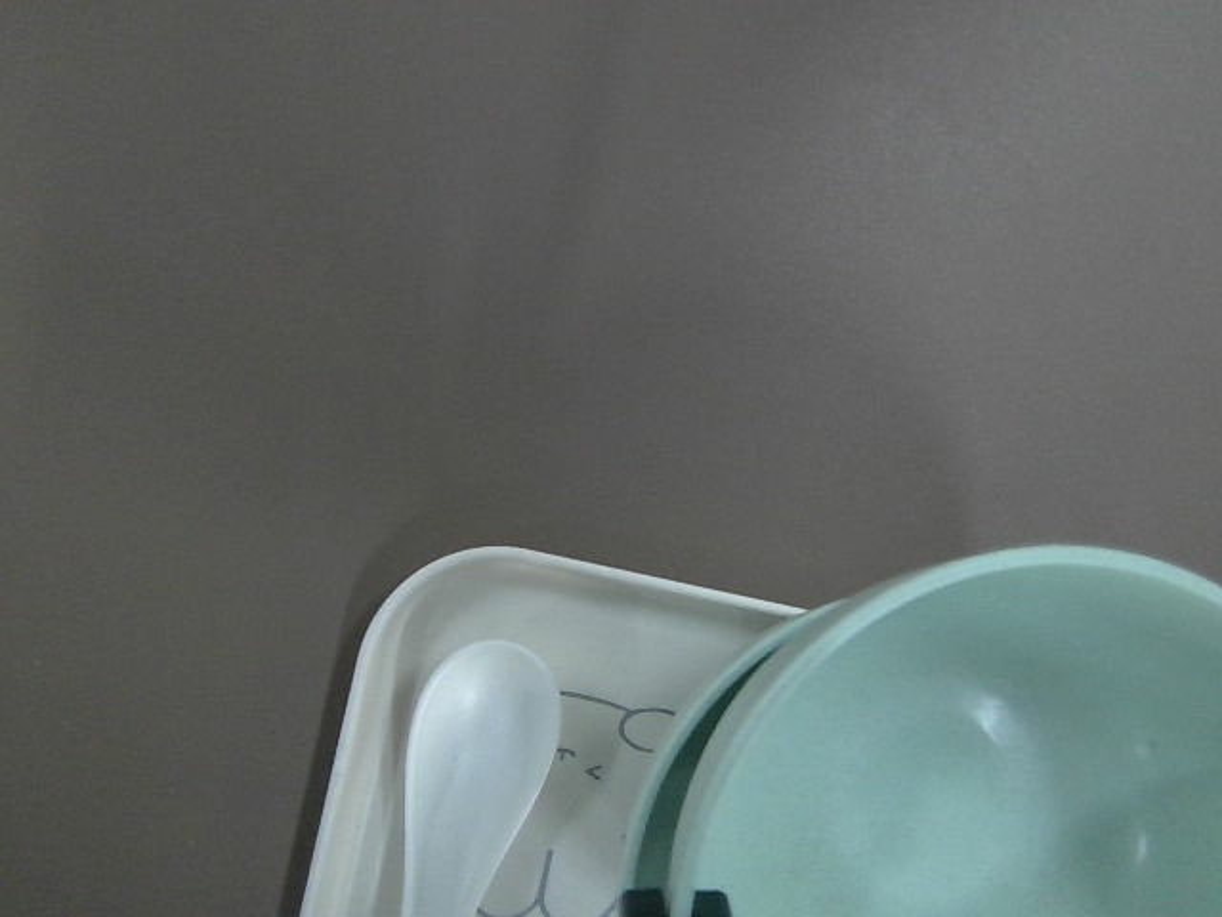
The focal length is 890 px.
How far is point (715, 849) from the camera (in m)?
0.186
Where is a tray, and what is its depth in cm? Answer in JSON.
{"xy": [634, 644], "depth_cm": 23.8}
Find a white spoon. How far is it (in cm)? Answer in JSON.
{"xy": [485, 721], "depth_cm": 21.8}
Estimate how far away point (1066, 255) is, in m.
0.254
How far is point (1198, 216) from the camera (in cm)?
25.9
